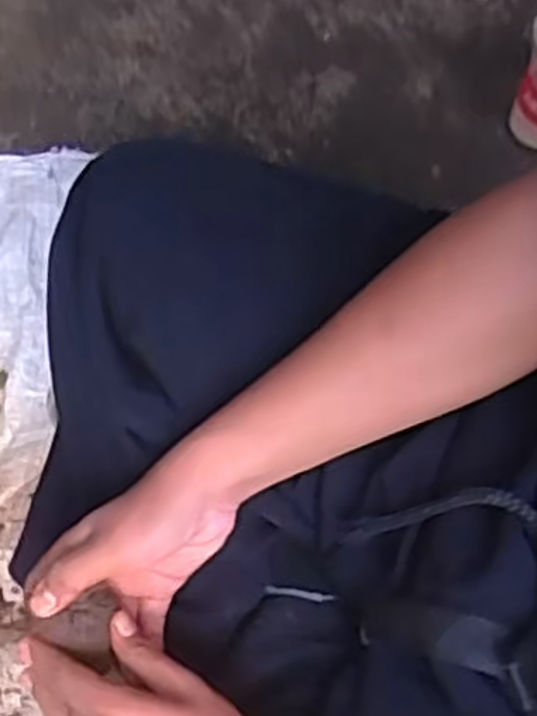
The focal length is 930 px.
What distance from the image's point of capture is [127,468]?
551 millimetres

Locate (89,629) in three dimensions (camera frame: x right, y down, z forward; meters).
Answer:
(-0.100, 0.152, 0.502)

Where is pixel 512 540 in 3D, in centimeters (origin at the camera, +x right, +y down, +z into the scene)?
(11.5, 8.8, 45.5)

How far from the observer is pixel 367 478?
545mm

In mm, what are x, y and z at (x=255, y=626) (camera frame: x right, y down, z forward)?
(-8, 173, 591)

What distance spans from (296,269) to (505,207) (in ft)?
0.48

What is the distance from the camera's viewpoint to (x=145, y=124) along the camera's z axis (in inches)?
36.31

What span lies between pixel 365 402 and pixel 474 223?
4.00 inches

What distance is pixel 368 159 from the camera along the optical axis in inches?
36.67

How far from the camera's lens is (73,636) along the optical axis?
49.8cm

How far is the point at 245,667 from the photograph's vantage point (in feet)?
1.86

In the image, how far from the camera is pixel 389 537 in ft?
1.68

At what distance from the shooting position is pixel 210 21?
0.98m

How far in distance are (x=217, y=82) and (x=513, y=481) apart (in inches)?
23.71

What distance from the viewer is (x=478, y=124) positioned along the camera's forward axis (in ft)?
3.14

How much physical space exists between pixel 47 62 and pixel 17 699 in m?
0.61

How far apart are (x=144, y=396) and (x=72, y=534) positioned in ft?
0.30

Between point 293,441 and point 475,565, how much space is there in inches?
4.49
